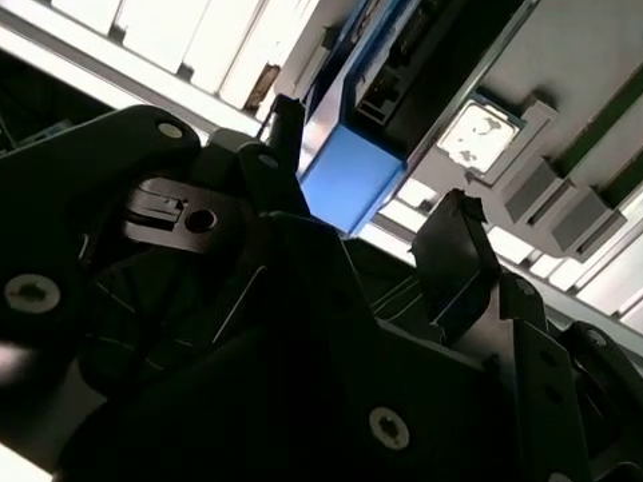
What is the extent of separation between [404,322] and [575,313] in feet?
3.772

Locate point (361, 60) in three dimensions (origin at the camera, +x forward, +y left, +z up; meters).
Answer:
(0.149, -0.012, 0.052)

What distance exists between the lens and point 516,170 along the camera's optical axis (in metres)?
0.286

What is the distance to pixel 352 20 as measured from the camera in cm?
23.6

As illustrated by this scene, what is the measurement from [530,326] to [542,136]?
0.675 feet

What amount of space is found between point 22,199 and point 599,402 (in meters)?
0.106

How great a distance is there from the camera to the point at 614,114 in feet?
0.890

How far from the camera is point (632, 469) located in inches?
3.62

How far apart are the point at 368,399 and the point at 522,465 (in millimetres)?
22

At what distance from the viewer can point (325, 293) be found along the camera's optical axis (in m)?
0.079

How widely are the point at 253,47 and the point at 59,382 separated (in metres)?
0.241

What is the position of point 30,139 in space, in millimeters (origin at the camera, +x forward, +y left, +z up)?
(1214, 675, 236)

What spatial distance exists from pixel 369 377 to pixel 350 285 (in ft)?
0.058

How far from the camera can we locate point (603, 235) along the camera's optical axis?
0.290 metres

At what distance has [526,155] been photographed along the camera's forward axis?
0.281 meters

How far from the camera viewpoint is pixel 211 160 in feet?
0.350

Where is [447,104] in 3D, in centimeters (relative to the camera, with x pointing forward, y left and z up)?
(12.8, -3.1, 3.4)

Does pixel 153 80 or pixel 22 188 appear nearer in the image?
pixel 22 188

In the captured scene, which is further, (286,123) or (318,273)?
(286,123)

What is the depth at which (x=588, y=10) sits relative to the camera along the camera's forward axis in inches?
9.73

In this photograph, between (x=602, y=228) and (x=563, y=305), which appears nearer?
(x=602, y=228)

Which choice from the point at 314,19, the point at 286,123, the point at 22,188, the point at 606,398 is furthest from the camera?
the point at 314,19

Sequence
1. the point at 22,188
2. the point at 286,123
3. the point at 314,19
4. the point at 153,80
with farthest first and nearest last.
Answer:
the point at 153,80 > the point at 314,19 > the point at 286,123 > the point at 22,188
